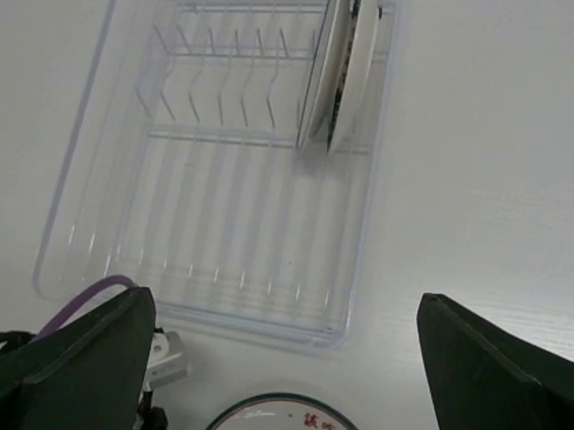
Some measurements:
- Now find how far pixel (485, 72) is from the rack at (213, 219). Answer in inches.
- approx. 13.1 inches
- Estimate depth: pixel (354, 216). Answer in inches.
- approx. 22.3 inches
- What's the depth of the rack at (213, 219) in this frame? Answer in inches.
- approx. 23.8 inches
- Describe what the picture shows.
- Two dark gripper fingers reach over a white surface, with a dark-rimmed round dish partly in view below and a clear tray above holding a white wire rack with plates standing in it.
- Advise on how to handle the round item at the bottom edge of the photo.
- Grip it gently but firmly by its rim, since it looks like a plate that could break if dropped.
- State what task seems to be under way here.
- The gripper seems to be loading plates into a dish rack.
